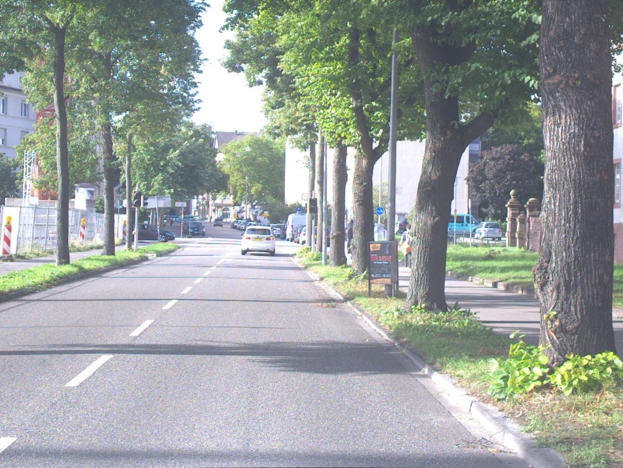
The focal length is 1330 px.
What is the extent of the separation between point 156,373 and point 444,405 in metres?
3.57

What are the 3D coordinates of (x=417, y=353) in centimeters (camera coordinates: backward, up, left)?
(-1631, -144, -129)

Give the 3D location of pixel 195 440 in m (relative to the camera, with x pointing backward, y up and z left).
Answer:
(-9.51, -1.46, 0.83)

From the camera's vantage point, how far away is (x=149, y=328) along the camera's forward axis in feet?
66.1

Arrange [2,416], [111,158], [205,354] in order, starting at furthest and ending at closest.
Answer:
[111,158] → [205,354] → [2,416]

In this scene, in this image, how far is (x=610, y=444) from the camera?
8986mm

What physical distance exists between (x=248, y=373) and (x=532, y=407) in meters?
4.49

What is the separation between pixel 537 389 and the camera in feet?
34.8

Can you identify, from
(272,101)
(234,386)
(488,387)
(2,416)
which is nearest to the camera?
(2,416)

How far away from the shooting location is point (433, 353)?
15.4 m

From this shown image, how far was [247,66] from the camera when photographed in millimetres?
56438

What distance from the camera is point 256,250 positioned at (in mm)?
70850

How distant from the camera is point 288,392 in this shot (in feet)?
41.5

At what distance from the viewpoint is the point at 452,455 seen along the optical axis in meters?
9.30

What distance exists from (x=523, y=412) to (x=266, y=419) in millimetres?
2056

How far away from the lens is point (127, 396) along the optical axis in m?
12.0

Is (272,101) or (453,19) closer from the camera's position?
(453,19)

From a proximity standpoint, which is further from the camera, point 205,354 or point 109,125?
point 109,125

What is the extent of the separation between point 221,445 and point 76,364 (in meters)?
5.66

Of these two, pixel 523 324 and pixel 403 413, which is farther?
pixel 523 324

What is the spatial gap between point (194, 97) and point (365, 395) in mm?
41117

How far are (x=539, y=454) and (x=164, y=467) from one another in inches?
97.9

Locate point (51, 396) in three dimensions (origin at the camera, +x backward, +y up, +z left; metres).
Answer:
(-11.75, -1.43, 2.30)
